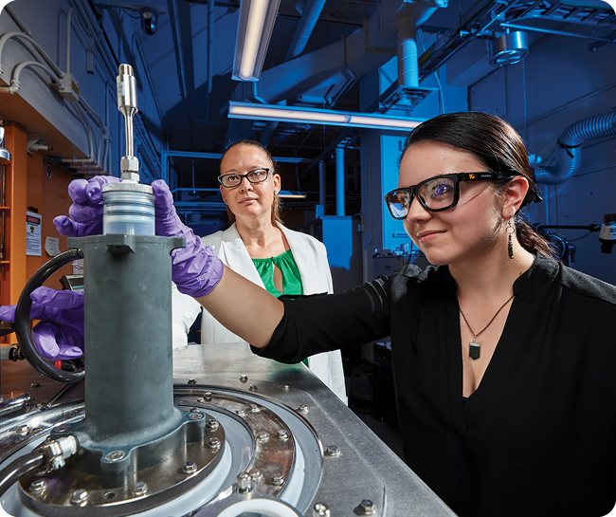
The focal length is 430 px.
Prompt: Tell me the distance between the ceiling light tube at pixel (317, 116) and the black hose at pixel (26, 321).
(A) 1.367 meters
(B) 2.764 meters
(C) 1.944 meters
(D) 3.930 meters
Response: C

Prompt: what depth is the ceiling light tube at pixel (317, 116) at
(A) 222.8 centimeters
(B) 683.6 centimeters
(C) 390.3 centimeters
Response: A

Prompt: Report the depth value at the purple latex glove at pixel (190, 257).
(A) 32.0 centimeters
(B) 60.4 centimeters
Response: B

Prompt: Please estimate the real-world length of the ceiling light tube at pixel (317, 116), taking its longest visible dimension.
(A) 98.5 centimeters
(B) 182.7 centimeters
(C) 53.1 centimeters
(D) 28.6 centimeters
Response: A

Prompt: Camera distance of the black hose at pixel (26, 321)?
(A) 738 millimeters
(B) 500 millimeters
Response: B

